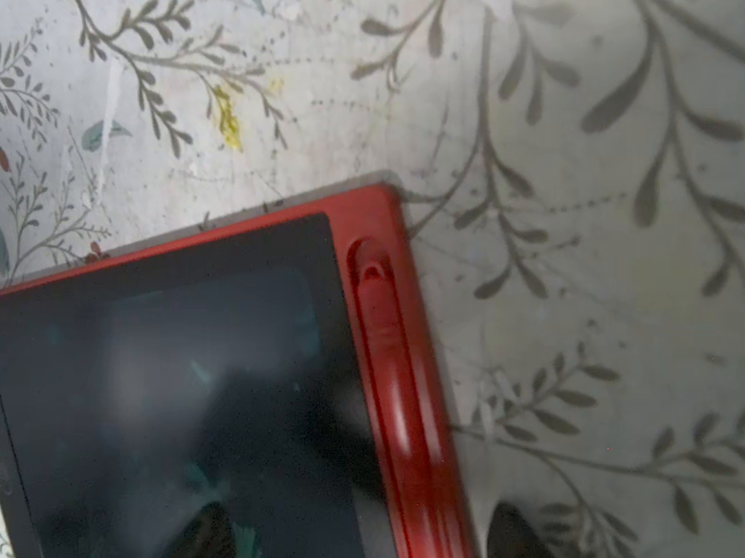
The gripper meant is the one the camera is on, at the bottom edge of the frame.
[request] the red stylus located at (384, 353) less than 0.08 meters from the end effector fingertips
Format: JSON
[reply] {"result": true}
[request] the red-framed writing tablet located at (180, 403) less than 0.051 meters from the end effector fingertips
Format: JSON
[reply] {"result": false}
